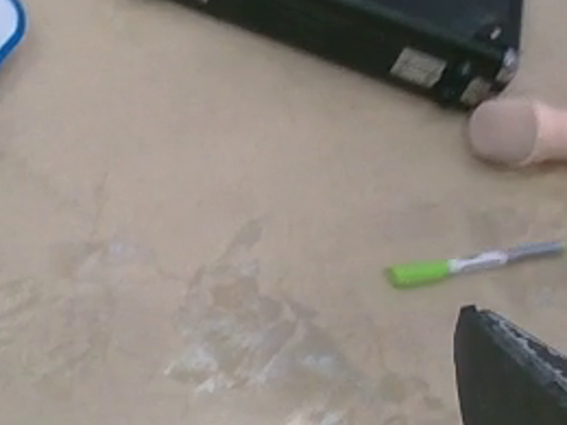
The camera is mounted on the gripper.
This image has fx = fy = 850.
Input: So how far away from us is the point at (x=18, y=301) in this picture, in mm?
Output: 458 millimeters
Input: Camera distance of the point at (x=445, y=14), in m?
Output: 0.590 meters
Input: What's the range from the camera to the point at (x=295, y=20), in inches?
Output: 23.1 inches
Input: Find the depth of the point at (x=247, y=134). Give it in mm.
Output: 563 millimeters
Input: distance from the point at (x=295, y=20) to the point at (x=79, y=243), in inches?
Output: 8.7 inches
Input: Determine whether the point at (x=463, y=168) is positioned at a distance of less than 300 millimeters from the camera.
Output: no
